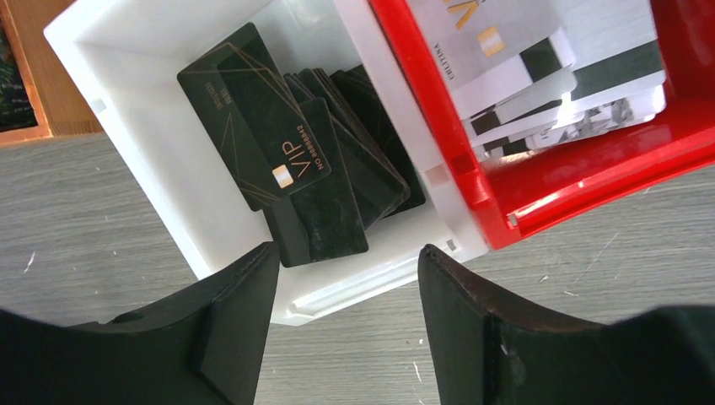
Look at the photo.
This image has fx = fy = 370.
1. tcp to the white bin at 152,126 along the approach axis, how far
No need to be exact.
52mm.
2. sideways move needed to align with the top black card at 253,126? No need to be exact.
Left 49mm.
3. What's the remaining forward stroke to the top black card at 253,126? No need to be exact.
73mm.
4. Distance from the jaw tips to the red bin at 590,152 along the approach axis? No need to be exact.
44mm.
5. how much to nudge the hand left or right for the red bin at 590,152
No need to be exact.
Right 113mm.
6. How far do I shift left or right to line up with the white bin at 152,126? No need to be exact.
Left 88mm.
